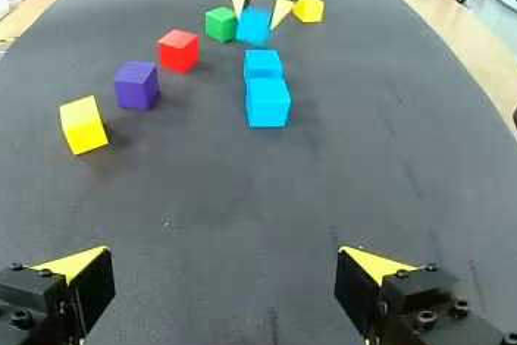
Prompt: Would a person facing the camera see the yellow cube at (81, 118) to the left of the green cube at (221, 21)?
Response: no

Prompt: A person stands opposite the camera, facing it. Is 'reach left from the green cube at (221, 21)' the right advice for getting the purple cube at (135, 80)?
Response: no

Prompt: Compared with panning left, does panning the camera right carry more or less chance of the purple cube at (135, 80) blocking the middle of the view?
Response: less

